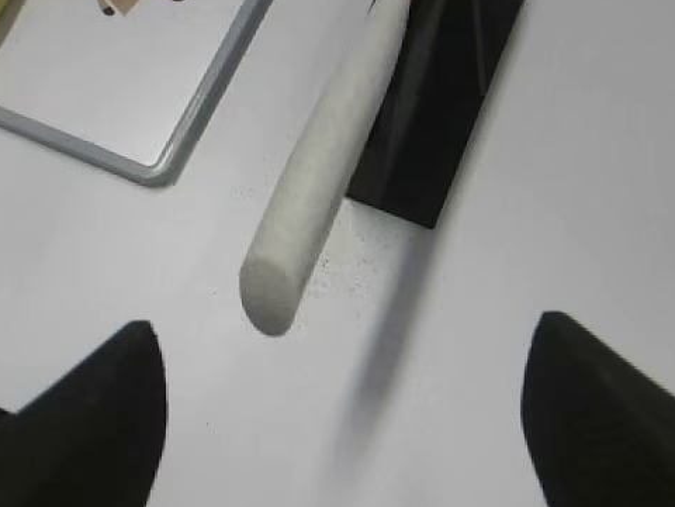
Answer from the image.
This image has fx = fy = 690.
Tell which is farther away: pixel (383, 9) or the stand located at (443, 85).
stand located at (443, 85)
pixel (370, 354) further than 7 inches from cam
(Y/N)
Y.
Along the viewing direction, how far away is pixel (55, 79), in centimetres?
36.8
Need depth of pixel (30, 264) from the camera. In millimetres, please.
350
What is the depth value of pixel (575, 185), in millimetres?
353
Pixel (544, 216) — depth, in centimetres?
35.0
